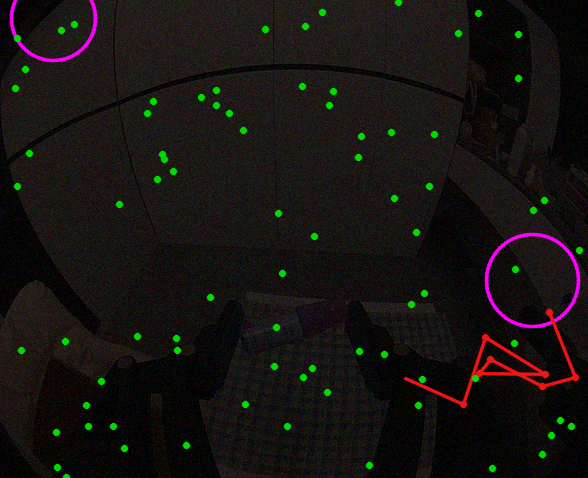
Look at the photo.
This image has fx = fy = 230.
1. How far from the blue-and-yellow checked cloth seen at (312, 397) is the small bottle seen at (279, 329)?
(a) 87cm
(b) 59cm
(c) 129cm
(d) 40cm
d
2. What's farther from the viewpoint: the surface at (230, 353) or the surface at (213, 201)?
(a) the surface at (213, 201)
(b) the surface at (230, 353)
a
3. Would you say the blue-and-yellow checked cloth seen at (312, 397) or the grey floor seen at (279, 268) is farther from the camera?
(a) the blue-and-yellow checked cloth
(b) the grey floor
b
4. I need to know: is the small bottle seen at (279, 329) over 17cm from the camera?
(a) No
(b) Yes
a
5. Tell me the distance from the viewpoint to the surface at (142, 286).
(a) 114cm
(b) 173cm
a
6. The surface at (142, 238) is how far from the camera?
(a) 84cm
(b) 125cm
b
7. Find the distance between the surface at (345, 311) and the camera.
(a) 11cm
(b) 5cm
a
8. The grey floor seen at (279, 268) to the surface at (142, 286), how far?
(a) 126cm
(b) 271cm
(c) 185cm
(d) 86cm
d
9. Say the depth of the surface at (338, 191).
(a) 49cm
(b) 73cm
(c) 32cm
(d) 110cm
d
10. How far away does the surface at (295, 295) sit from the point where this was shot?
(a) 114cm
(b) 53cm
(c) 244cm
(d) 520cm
a
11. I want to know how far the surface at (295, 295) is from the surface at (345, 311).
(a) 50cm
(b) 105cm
b
